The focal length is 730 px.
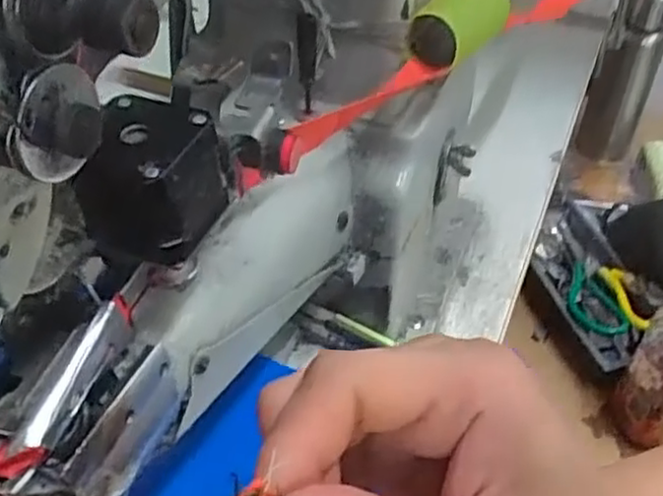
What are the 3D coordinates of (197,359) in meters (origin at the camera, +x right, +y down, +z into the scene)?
(-0.060, 0.051, 0.332)

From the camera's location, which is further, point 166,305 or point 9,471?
point 166,305

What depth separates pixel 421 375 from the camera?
18.8cm

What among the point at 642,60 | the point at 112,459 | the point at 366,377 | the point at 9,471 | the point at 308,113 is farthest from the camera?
the point at 642,60

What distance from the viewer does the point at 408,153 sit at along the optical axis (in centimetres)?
42.8

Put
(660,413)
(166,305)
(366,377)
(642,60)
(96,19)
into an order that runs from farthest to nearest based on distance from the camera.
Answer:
1. (642,60)
2. (660,413)
3. (166,305)
4. (366,377)
5. (96,19)

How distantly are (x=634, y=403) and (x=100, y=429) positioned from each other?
0.61 meters

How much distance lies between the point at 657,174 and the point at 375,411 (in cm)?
94.2

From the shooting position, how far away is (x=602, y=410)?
0.78 metres

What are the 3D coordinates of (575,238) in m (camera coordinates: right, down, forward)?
(0.315, -0.012, 0.928)

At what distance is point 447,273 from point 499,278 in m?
0.05

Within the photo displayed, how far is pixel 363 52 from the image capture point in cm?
41.2

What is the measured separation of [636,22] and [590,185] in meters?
0.23

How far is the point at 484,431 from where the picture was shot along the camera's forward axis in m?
0.19

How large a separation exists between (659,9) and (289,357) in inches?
29.72

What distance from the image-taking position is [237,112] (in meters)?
0.29

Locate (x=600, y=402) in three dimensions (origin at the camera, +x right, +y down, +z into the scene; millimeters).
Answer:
(291, 167, 777)

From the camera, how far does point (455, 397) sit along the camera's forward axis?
18.7 centimetres

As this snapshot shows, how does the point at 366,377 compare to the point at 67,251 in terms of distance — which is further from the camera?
the point at 67,251

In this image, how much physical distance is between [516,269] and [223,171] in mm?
368

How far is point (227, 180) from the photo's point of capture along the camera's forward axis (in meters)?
0.28

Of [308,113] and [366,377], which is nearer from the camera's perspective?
[366,377]

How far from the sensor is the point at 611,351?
82.4cm
